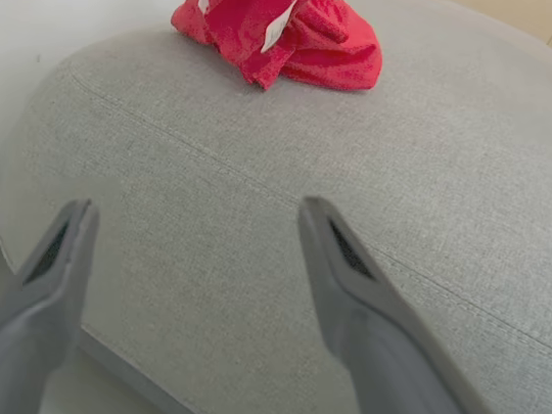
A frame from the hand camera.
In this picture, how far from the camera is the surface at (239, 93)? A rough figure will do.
413mm
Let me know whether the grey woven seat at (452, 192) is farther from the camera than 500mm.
Nope
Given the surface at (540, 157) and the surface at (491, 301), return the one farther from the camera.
The surface at (540, 157)
